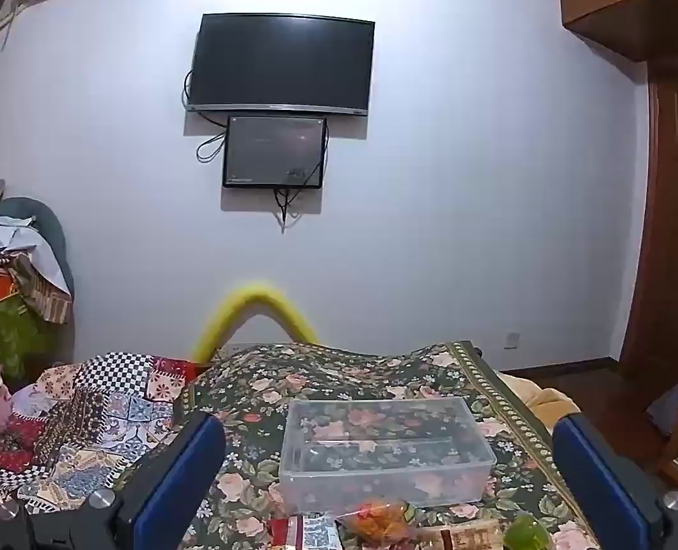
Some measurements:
[request] In terms of distance to the camera, which is greater: point 513,516 or point 336,189?
[reply] point 336,189
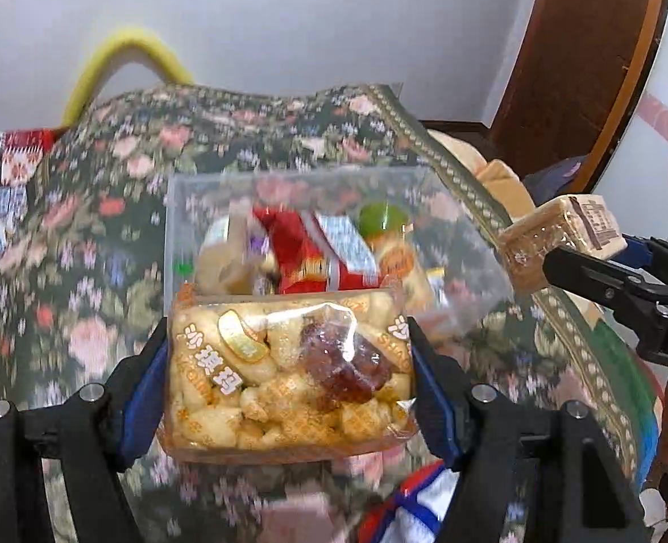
[request] In terms of distance to the camera, which is greater: point 247,514 or point 562,175?
[reply] point 562,175
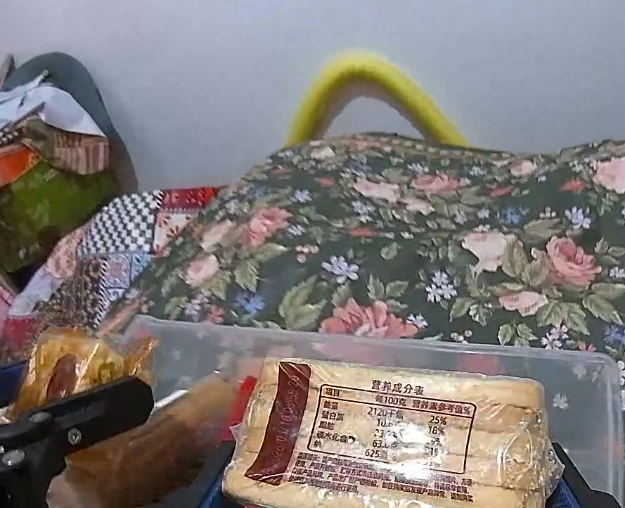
[request] In terms of distance to the camera, which is greater: point 183,120 or point 535,308?
[reply] point 183,120
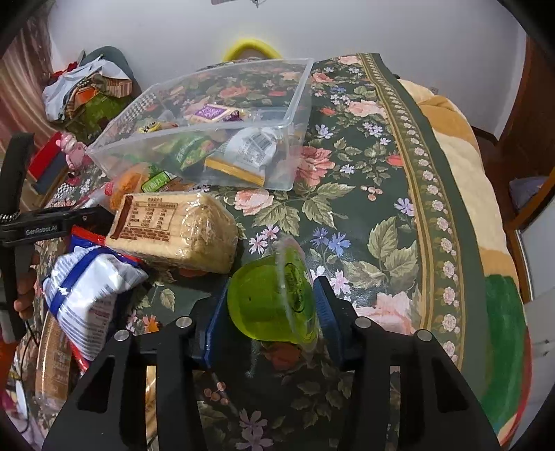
[request] In terms of distance to the camera, which is greater: point 299,311 or point 331,271?
[reply] point 331,271
